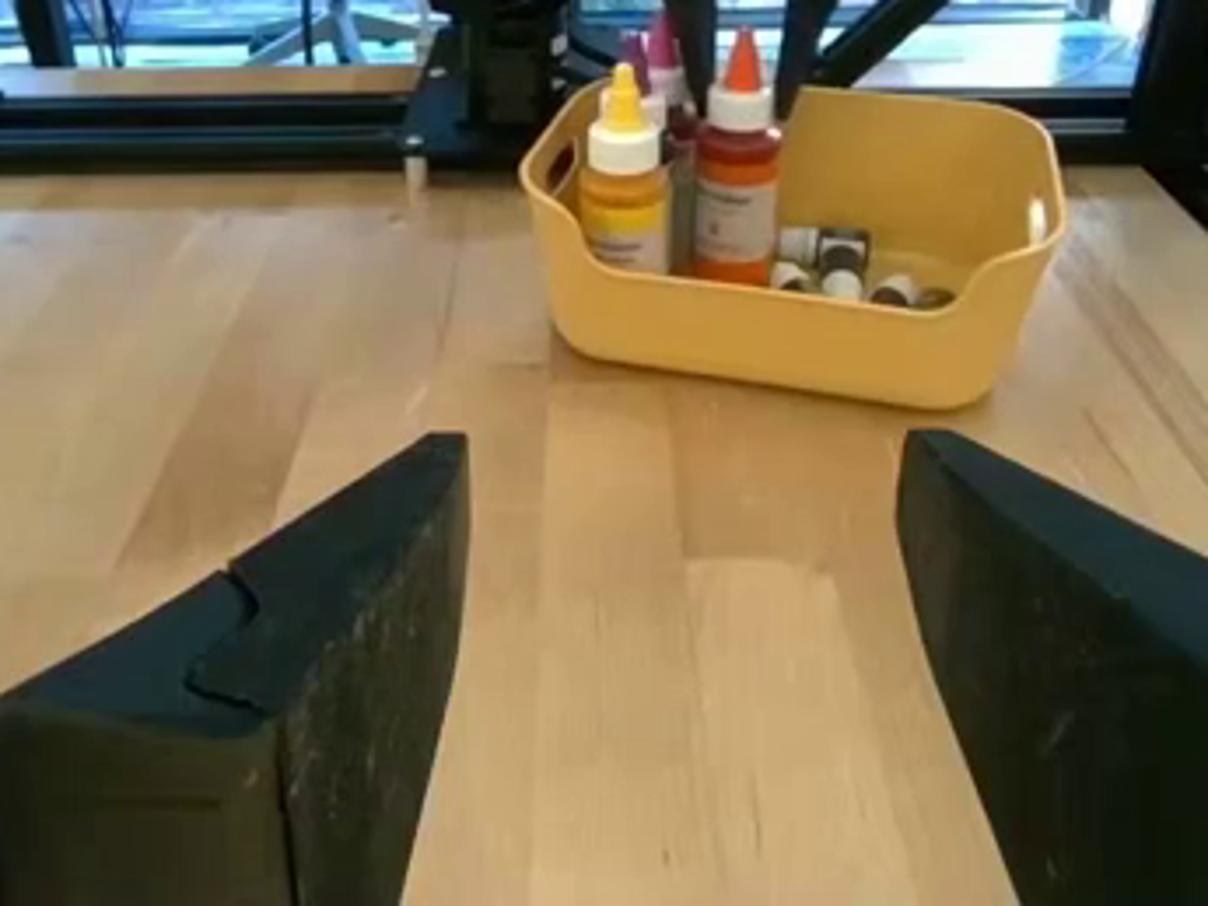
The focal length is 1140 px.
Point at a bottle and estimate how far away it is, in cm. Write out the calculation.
Pixel: (625, 176)
Endpoints: (623, 64), (623, 267)
Apparent span = 267 - 64 = 203 px
True span ≈ 7.9 cm
Depth = focal length × true span / apparent span = 1140 × 7.9 / 203 = 44.4 cm
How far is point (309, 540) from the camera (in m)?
0.081
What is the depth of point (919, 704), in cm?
32.7
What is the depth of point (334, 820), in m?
0.068
